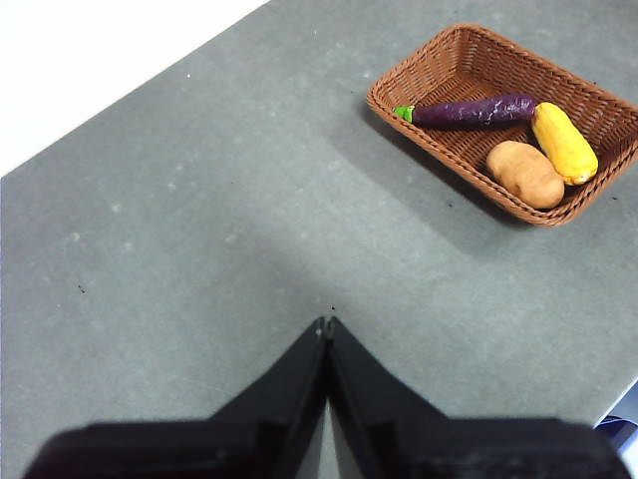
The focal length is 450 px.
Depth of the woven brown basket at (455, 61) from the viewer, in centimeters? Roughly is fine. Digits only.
64

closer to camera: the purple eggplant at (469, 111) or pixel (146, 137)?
purple eggplant at (469, 111)

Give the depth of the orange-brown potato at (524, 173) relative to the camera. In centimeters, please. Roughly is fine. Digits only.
48

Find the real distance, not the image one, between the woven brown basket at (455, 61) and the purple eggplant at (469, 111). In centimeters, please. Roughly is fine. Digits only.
13

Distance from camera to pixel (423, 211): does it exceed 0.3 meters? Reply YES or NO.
YES

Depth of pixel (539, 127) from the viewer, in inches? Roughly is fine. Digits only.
20

